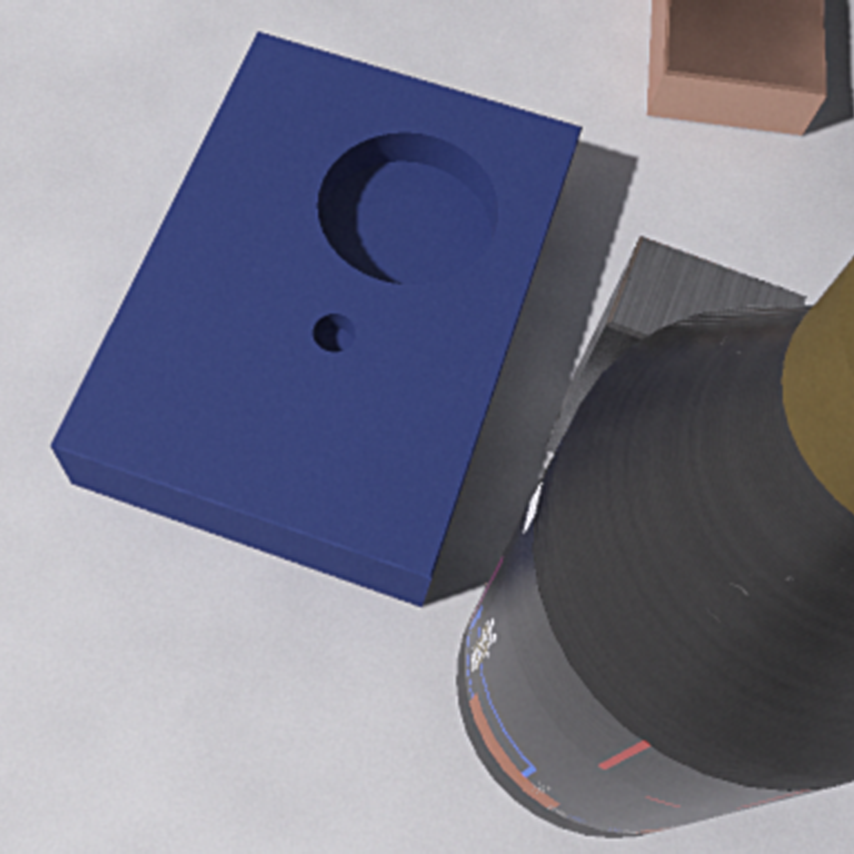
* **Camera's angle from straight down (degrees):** 24
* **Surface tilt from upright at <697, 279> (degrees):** 90
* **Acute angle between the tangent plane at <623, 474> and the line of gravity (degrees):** 30
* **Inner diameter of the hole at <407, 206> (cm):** 4.1
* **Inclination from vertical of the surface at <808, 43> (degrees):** 90
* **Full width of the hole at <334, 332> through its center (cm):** 0.9
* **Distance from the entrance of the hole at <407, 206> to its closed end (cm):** 1.1
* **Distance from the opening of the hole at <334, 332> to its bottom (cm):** 0.6
